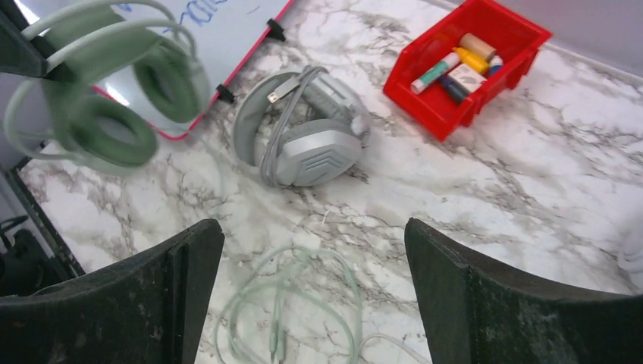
with the mint-green over-ear headset at (103, 43) as reference, is the grey-white over-ear headset at (313, 151) up or down in the image
Answer: down
From the camera's view, to reach the grey-white over-ear headset at (313, 151), which way must the mint-green over-ear headset at (103, 43) travel horizontally?
Answer: right
depth check: moving the grey-white over-ear headset at (313, 151) to the mint-green over-ear headset at (103, 43), does it go closer to the camera or farther from it?
Answer: closer
